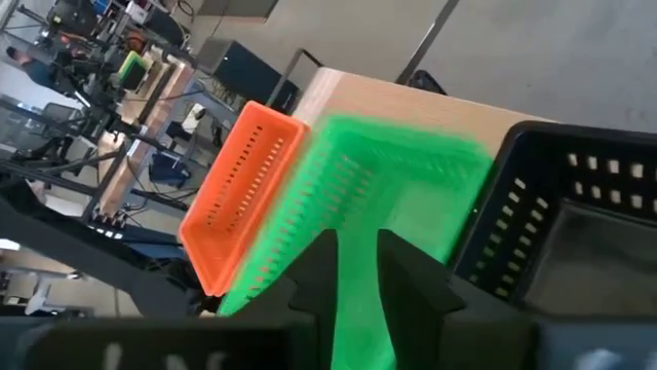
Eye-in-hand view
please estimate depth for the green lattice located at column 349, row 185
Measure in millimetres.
270mm

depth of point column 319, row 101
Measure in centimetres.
35.2cm

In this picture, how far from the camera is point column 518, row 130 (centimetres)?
13.6cm

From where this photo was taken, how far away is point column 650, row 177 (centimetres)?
11.8cm

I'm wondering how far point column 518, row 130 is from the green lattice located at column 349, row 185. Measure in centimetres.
14.9cm

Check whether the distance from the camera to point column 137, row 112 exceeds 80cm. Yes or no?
Yes

